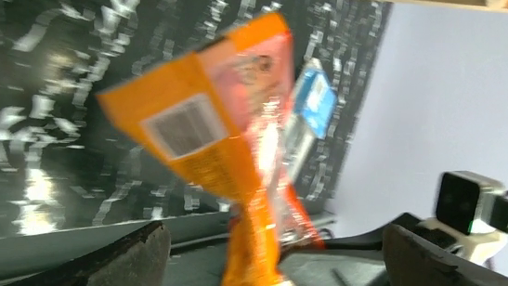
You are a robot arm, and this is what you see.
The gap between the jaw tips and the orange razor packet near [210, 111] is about 0.077 meters.
